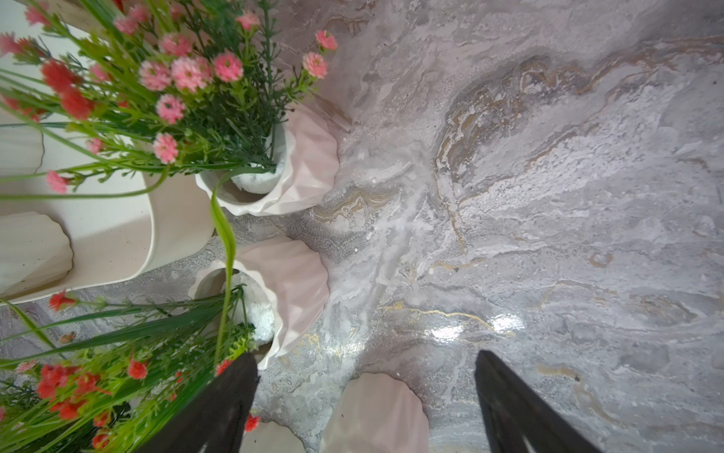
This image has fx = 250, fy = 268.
In this wrist-cam shot, is the potted gypsophila located at (x=184, y=83) on the left or the right side of the fingers?
My answer: left.
sideways offset the white faceted ceramic gypsophila pot located at (x=305, y=142) vs gripper
Should be 0.041 meters left.
Looking down the gripper's axis, how far ahead of the tips is the potted gypsophila located at (x=184, y=83)?
0.033 meters.
To point directly at the white faceted ceramic gypsophila pot located at (x=305, y=142), which way does the arm need to shift in the wrist camera view, upward or downward?
Up, in the image.
Need the vertical delta between the gripper's pointing axis and the potted gypsophila located at (x=184, y=83) in gripper coordinates.
0.088 meters up in the wrist view.
